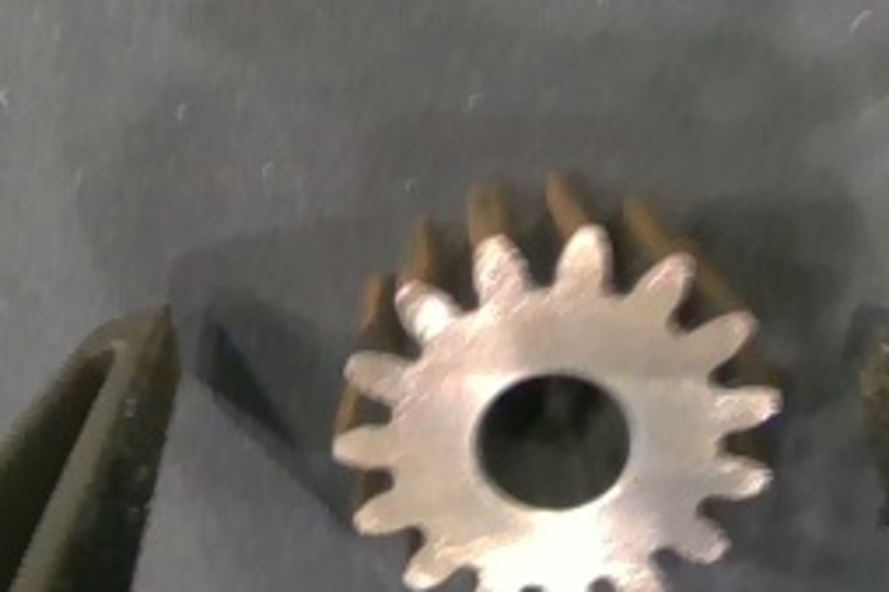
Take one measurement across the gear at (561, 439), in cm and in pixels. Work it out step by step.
Physical size ≈ 3.6 cm
Endpoints: (500, 237), (603, 579)
Size in pixels = √((603 - 500)² + (579 - 237)²) = 357 px
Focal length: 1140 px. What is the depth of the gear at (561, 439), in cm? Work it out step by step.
Depth = focal length · physical size / size in pixels = 1140 · 3.6 / 357 = 11.5 cm
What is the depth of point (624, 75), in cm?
11.9
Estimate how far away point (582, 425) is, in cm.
13.1
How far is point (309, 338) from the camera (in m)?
0.13
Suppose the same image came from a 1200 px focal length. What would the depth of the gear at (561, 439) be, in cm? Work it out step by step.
Depth = focal length · physical size / size in pixels = 1200 · 3.6 / 357 = 12.1 cm
